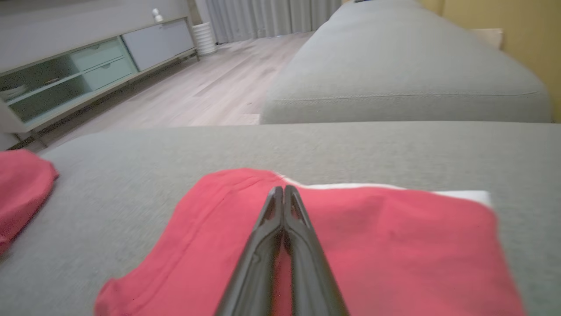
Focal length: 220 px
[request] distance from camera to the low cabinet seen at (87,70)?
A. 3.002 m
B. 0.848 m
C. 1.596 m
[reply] C. 1.596 m
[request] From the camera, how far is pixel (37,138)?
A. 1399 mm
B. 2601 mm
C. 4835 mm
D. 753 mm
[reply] A. 1399 mm
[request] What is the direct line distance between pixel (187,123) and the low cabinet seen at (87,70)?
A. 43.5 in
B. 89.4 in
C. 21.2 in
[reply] A. 43.5 in
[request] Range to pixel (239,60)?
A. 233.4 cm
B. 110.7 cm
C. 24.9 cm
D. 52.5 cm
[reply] A. 233.4 cm
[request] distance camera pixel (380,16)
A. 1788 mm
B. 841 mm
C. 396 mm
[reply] B. 841 mm
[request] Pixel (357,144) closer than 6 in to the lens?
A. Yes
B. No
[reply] B. No
